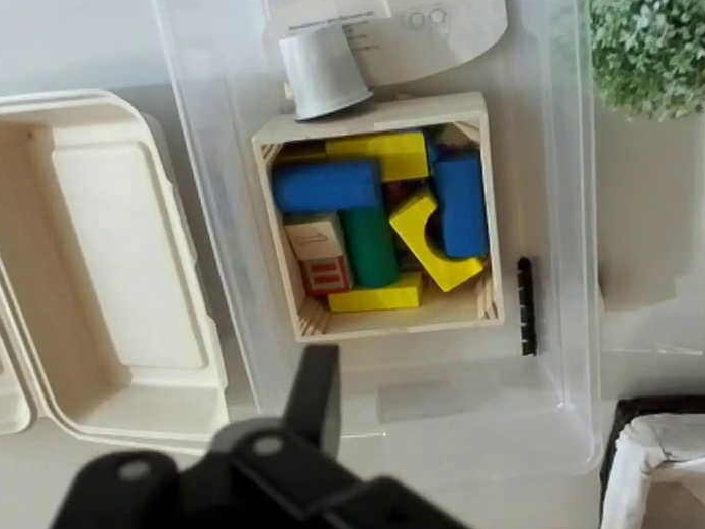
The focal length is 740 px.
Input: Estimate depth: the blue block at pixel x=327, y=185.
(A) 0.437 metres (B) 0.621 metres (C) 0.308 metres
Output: A
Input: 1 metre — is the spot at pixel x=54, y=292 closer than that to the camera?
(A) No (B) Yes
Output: B
